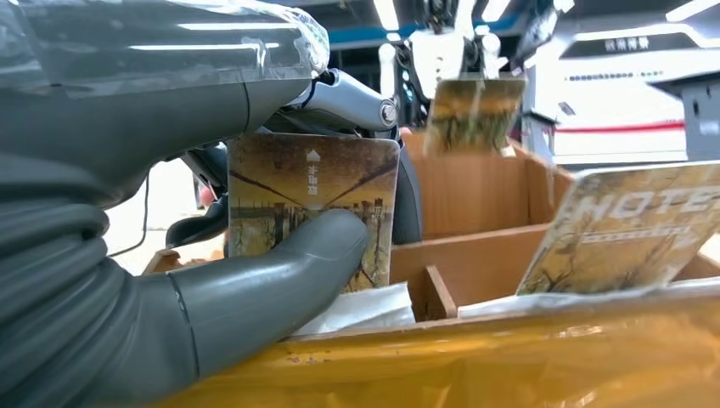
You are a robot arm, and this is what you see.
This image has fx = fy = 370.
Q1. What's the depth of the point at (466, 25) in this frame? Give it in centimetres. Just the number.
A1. 207.1

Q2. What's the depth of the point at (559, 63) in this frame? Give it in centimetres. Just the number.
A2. 540.2

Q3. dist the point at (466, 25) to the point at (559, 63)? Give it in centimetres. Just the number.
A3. 422.4

